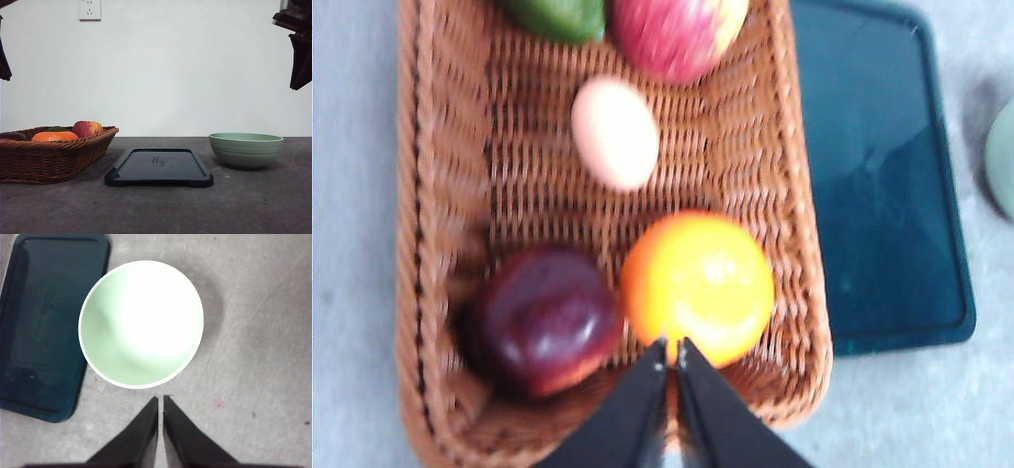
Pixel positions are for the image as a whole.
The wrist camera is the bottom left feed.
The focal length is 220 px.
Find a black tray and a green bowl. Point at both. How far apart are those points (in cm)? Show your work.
Black tray: pixel (46, 321), depth ≈ 31.2 cm
Green bowl: pixel (141, 322), depth ≈ 28.9 cm
Gap in the image plane ≈ 13.5 cm
Depth gap = 31.2 - 28.9 = 2.3 cm
Total distance = √(gap in the image plane² + depth gap²) = √(13.5² + 2.3²) = 13.7 cm
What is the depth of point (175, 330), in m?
0.277
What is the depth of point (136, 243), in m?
0.306
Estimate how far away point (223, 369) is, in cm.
25.7
